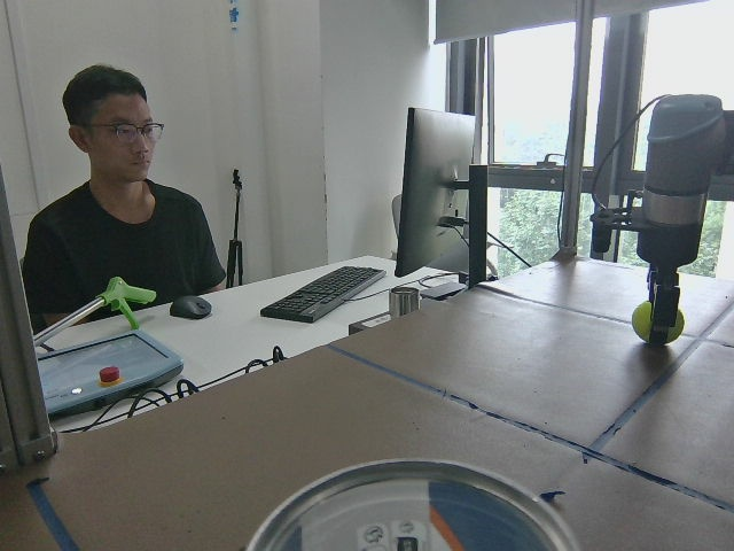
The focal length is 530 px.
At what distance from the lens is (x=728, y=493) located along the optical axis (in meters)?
0.458

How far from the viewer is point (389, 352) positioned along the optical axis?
76.8 cm

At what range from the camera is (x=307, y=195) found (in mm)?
2408

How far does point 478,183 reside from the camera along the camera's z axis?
115.9cm

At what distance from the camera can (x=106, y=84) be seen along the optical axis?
3.908 ft

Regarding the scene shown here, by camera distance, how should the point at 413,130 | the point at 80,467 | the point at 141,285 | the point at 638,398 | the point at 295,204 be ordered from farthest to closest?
1. the point at 295,204
2. the point at 141,285
3. the point at 413,130
4. the point at 638,398
5. the point at 80,467

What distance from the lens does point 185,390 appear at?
31.74 inches

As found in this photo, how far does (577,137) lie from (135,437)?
1.126 m

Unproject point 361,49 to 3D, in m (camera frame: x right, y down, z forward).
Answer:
(-0.026, -1.018, 2.377)

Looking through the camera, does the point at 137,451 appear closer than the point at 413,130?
Yes

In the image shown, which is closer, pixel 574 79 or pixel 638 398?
pixel 638 398

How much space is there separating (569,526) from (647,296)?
712 millimetres

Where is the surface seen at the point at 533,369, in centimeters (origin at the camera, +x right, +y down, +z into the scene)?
(22.1, 12.0, 71.0)

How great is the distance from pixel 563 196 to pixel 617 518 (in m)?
0.996

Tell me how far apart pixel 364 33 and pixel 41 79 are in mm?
1335

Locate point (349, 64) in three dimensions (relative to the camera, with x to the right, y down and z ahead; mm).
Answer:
(-80, -935, 2335)

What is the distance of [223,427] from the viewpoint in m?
0.577

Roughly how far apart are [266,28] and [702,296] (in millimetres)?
2040

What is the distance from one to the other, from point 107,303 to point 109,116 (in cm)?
43.2

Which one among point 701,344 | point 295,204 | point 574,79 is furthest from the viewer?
point 295,204

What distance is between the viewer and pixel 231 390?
25.98 inches

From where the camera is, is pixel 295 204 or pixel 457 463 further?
pixel 295 204

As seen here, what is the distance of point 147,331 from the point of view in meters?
1.143
